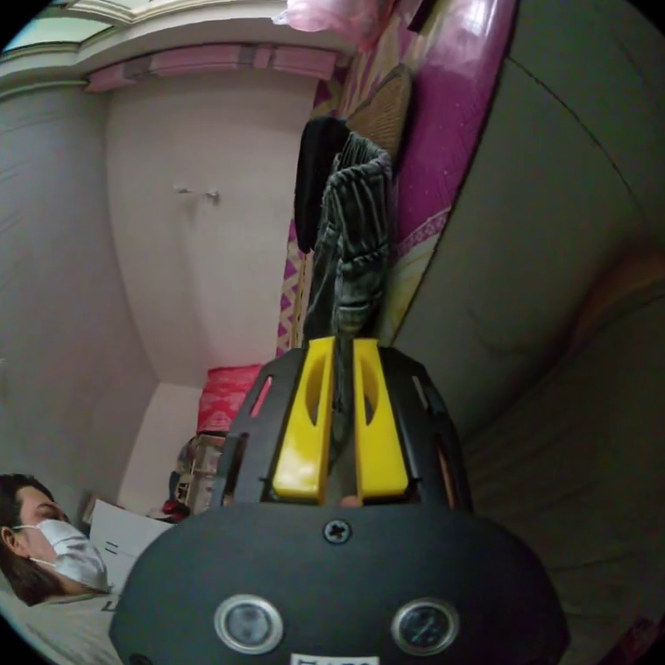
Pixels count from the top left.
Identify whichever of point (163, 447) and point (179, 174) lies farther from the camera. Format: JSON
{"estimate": "point (163, 447)"}
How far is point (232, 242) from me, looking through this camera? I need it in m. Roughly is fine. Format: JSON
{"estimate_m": 2.2}
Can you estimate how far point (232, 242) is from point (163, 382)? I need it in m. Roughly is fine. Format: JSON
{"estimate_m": 2.8}
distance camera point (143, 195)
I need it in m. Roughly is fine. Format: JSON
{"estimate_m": 1.8}
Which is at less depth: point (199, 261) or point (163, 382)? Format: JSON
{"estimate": "point (199, 261)"}
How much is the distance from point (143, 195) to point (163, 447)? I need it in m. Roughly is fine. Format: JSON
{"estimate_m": 3.1}
